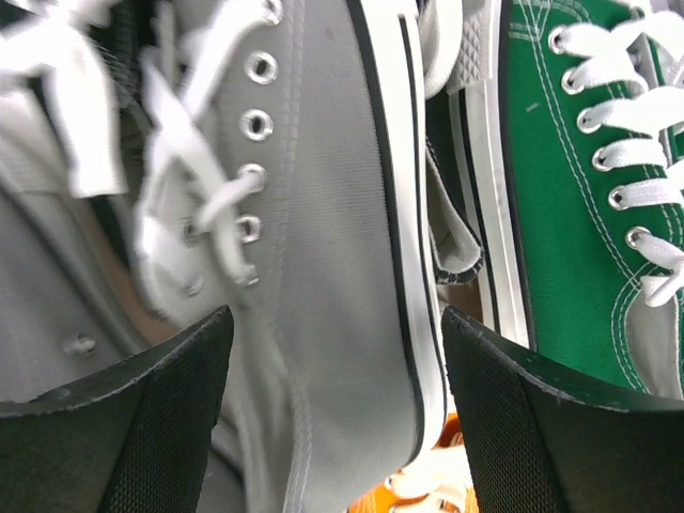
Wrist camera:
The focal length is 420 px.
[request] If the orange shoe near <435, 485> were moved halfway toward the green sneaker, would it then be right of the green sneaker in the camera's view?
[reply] no
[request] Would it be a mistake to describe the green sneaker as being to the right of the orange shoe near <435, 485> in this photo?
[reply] no
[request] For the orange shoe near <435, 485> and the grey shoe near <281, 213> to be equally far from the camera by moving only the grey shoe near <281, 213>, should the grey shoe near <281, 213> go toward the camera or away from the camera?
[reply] away from the camera
